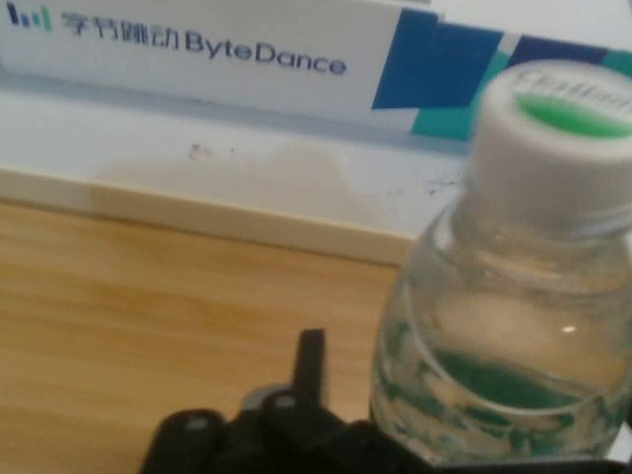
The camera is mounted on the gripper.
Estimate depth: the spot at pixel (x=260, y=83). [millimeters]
340 millimeters
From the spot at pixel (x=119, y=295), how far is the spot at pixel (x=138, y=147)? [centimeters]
7.9 centimeters
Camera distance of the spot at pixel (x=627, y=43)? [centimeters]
31.5 centimeters
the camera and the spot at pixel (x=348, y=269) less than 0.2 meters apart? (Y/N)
N
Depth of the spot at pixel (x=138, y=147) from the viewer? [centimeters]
33.3 centimeters
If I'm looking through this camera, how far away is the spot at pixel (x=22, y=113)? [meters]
0.332 meters
